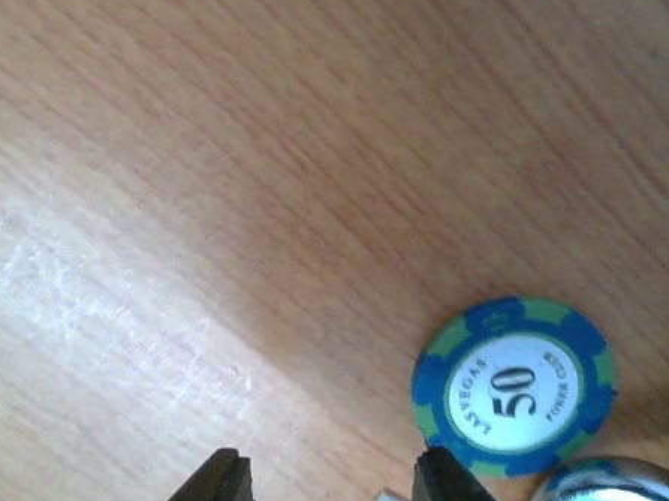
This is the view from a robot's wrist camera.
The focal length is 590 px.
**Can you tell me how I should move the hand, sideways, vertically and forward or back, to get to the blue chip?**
Right 3.5 centimetres, up 0.2 centimetres, forward 2.3 centimetres

